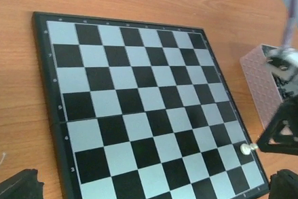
<question>What lateral correction lines the TCP up with the board near (x=135, y=123)?</question>
<answer>Left by 2.4 cm</answer>
<question>How far must the end effector move forward until its tips are level with the board near (x=135, y=123)?</question>
<answer>19.4 cm</answer>
